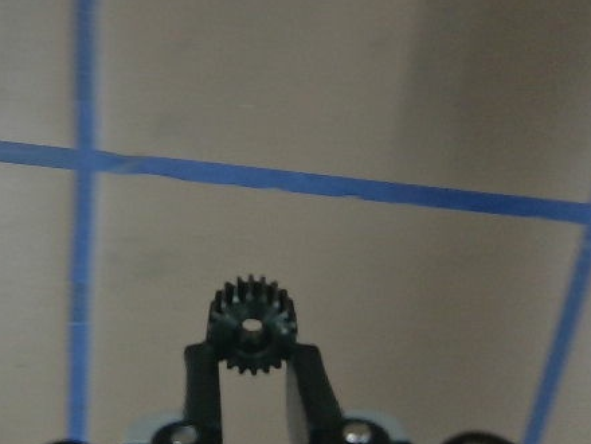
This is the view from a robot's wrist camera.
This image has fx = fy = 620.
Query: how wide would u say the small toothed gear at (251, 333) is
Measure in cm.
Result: 2.2cm.
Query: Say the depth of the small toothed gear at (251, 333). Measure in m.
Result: 0.161m.
